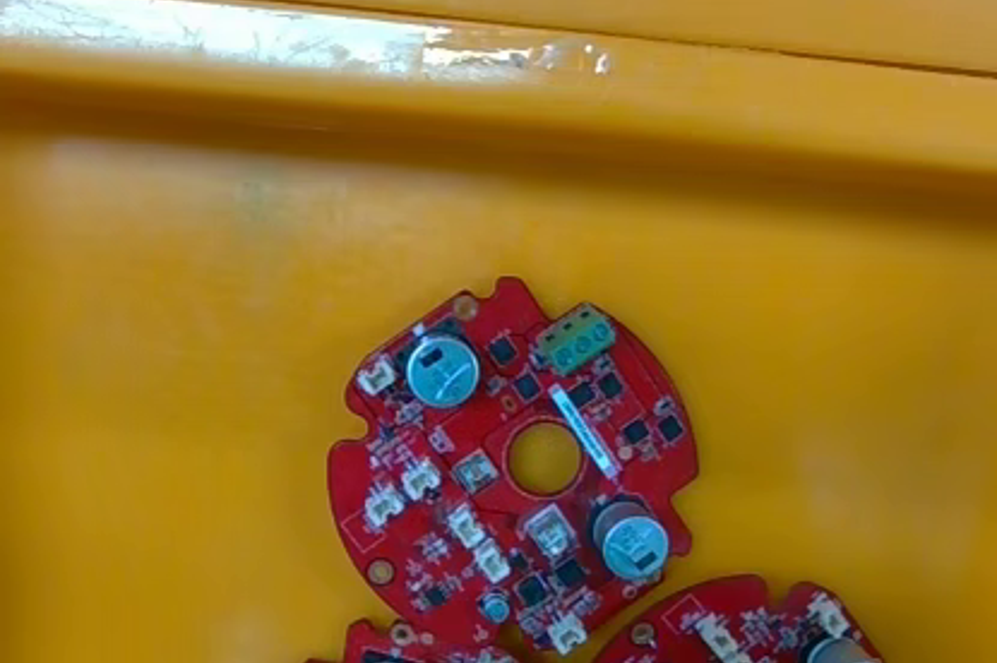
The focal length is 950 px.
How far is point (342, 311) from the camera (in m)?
0.234
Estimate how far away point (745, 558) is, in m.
0.254
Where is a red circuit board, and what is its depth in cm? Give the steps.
Position in the image: (630, 416)
Edge pixels: (369, 583), (653, 357)
Apparent size = √((653 − 369)² + (583 − 357)²) = 363 px
True size ≈ 9.1 cm
Distance from the camera = focal length × true size / apparent size = 950 × 9.1 / 363 = 23.8 cm
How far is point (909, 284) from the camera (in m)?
0.234
